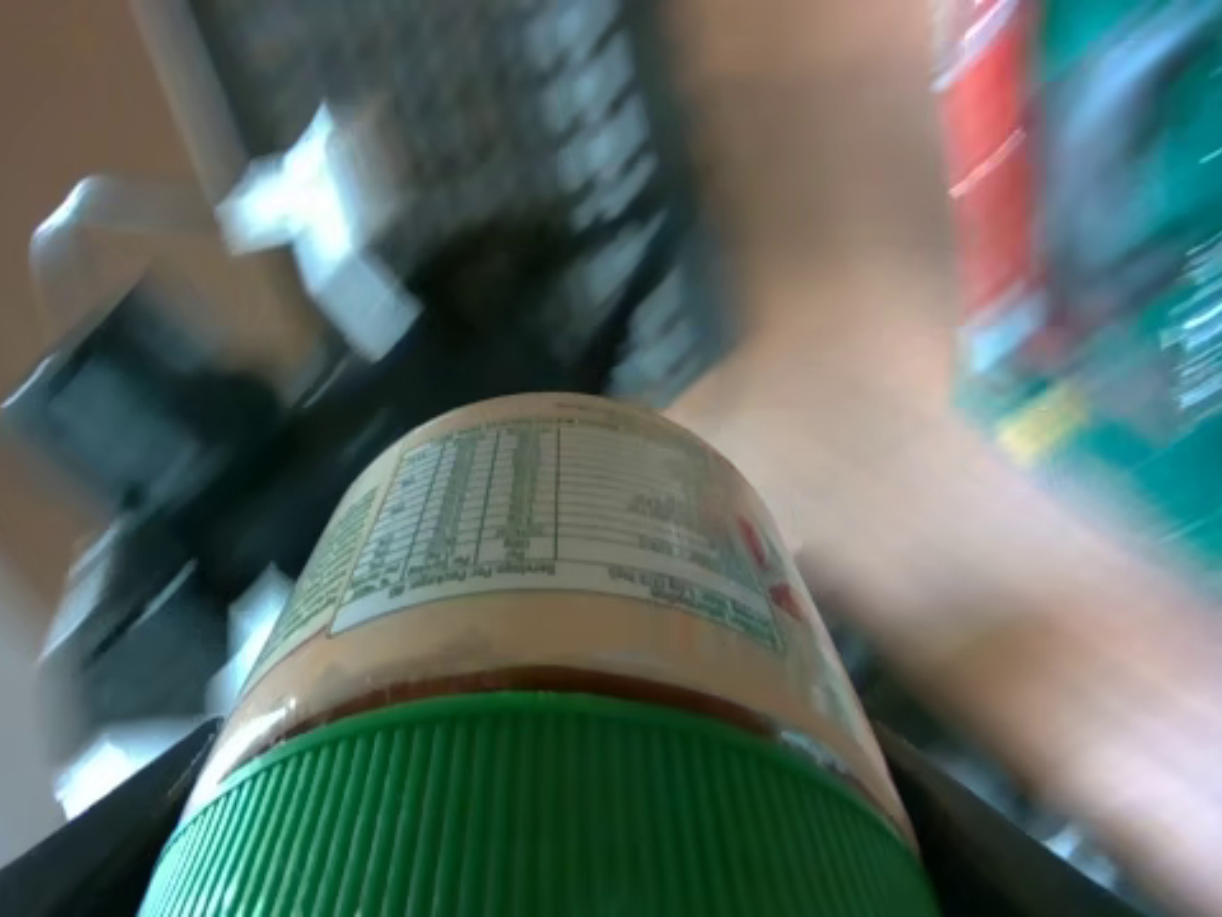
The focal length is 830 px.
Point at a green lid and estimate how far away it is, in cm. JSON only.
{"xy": [474, 803], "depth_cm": 5.4}
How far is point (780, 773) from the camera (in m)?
0.060
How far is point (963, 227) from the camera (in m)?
0.342
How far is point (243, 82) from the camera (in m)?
0.429
